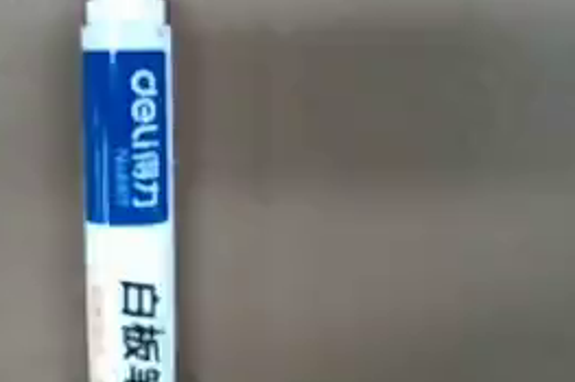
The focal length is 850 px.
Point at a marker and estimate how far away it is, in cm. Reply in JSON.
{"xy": [127, 132], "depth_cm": 13.4}
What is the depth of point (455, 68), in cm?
14.7
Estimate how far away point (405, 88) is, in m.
0.148
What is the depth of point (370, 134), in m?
0.149
